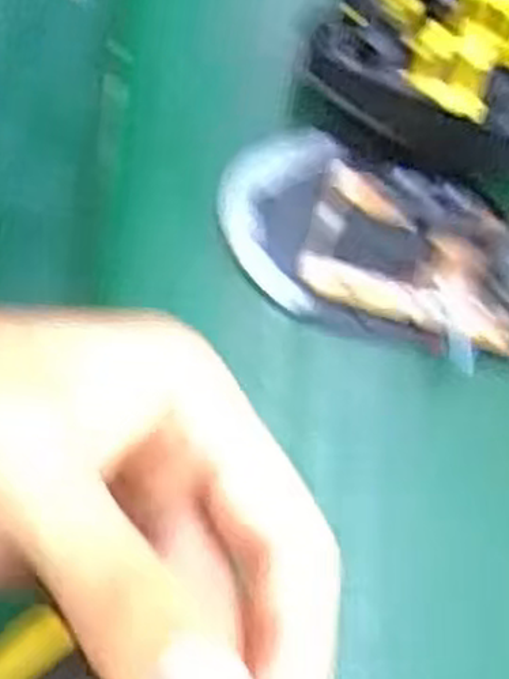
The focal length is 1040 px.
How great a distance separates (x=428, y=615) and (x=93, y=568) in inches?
8.81

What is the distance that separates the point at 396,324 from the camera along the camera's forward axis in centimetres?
34.4

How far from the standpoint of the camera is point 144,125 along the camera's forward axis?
368 mm

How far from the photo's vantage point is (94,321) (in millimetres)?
204

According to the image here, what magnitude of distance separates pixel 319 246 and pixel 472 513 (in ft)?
0.346

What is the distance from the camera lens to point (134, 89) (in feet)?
1.221

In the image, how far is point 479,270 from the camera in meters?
0.344

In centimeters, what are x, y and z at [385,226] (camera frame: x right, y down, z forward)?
(4.3, -3.7, 34.9)

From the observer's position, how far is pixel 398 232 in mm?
349

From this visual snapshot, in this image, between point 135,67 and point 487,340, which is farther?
point 135,67

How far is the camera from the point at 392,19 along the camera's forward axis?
0.371 m

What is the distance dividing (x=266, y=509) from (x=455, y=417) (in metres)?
0.166

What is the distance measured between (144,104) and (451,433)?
15.6 cm

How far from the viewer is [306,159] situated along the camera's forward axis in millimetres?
359

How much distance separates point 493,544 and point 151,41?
21.6 cm

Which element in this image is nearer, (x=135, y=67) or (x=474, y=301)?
(x=474, y=301)

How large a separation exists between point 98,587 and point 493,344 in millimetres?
204

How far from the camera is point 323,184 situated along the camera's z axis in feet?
1.151

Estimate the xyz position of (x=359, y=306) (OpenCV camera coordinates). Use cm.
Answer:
(3.4, -1.0, 34.5)

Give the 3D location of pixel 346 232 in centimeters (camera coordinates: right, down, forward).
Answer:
(3.0, -3.5, 34.6)
